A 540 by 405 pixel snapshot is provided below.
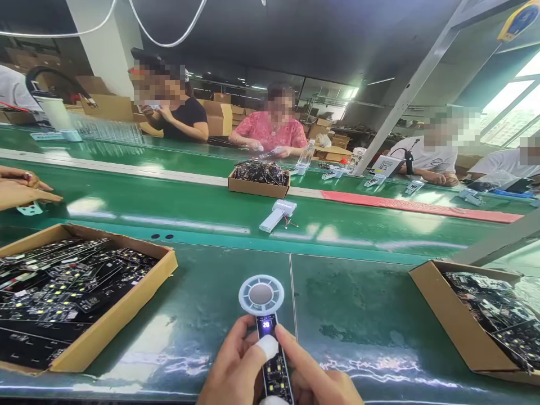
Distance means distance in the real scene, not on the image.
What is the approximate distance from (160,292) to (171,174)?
1.758ft

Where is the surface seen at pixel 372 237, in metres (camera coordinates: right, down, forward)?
(0.297, 0.134, 0.511)

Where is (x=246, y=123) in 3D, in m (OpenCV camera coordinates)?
(-0.149, -0.652, 1.106)

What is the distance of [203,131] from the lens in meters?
1.186

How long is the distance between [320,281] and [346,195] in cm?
52.3

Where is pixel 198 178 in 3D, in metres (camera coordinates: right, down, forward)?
(-0.258, -0.114, 0.638)

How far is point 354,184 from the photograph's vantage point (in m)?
1.184

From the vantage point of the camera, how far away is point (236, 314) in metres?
0.274

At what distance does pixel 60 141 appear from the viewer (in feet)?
2.721

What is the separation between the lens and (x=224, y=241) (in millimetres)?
408

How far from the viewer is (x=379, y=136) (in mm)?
865

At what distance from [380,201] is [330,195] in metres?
0.228

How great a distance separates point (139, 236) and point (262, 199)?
0.380 m

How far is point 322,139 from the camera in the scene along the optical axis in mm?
3229

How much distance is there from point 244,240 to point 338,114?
8758mm

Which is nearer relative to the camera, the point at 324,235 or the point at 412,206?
the point at 324,235

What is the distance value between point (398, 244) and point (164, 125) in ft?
5.601

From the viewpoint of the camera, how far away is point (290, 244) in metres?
0.421

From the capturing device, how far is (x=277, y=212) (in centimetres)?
49.5
